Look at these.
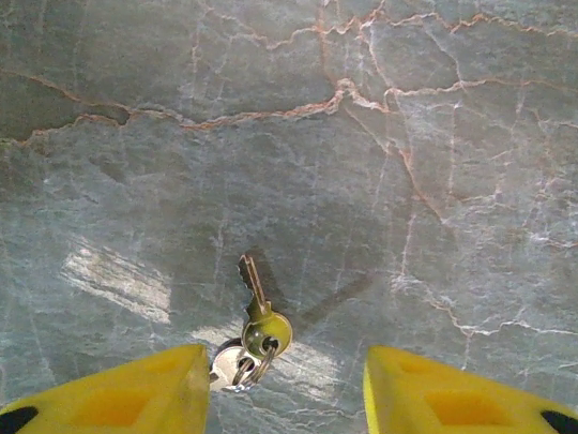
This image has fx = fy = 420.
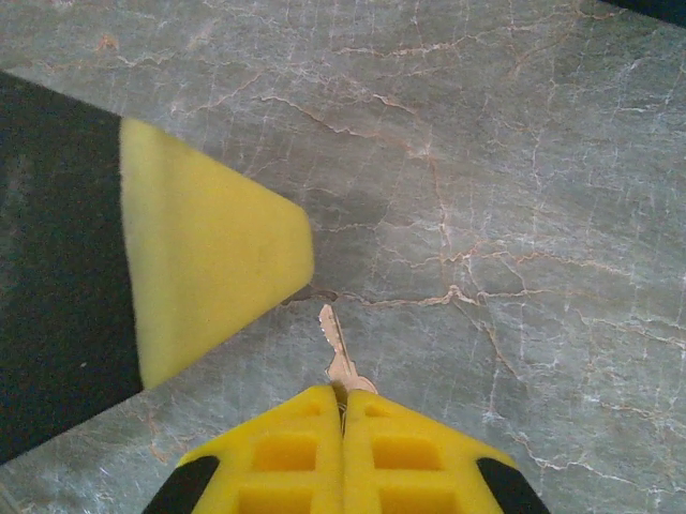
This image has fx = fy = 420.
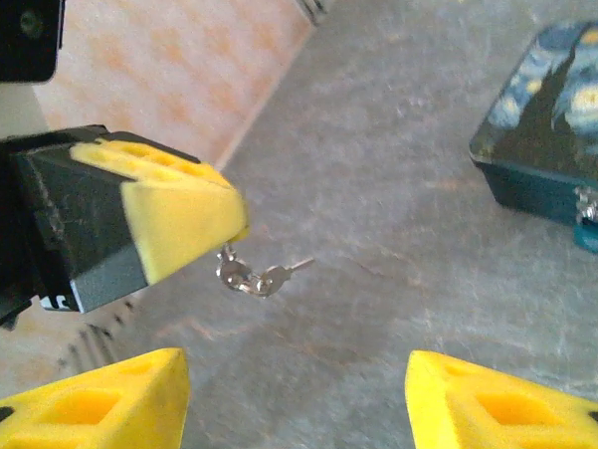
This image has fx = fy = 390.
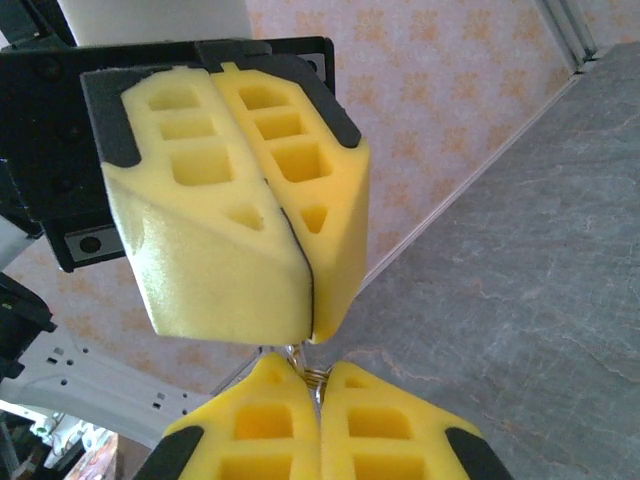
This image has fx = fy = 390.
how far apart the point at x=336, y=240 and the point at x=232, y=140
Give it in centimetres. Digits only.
3
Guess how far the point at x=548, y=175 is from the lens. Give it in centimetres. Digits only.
52
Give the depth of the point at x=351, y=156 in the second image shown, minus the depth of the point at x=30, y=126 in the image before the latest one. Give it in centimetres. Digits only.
5
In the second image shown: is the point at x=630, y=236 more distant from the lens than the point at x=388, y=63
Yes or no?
No.
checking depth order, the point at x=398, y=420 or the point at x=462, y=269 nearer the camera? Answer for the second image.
point at x=398, y=420
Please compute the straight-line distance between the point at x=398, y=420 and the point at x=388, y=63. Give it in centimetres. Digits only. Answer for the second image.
18
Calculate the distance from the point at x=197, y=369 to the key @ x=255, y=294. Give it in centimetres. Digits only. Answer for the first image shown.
3
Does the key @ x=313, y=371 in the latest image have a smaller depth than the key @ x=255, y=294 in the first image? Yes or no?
Yes.
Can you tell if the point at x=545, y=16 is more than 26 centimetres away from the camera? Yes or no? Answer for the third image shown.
Yes.
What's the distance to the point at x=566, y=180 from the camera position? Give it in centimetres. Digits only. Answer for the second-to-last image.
24
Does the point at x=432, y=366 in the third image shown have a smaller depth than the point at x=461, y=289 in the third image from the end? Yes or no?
Yes.
